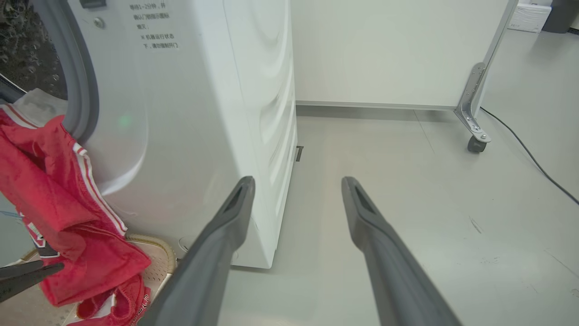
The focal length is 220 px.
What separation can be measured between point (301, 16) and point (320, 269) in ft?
2.19

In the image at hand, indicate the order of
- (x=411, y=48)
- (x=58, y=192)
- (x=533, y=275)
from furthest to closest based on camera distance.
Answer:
(x=411, y=48) > (x=533, y=275) > (x=58, y=192)

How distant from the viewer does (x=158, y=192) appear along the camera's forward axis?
289 millimetres

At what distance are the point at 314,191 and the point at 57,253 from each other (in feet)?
1.64

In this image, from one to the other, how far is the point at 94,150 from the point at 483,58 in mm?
934

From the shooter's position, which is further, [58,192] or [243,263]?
[243,263]

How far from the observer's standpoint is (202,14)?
0.514ft

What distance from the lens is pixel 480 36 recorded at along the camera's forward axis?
578 millimetres

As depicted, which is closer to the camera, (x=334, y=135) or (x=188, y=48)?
(x=188, y=48)

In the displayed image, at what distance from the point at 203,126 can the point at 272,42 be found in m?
0.23

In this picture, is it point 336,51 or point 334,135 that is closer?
point 336,51

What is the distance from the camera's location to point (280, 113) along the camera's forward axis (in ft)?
1.49

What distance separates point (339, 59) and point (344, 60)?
14 millimetres

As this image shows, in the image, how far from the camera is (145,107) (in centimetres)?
20.5

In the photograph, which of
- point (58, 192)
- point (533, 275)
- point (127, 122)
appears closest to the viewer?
point (127, 122)

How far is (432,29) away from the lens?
1.934ft

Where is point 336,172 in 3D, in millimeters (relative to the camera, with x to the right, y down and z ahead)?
(137, -19, 644)

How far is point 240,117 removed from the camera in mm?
240

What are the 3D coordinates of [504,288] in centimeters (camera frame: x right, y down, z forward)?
(40.2, 20.5, 39.0)

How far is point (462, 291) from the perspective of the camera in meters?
0.39

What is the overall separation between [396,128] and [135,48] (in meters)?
0.81

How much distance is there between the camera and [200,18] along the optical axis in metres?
0.15

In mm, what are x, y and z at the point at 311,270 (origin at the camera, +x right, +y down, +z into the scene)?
(45, 182, 440)
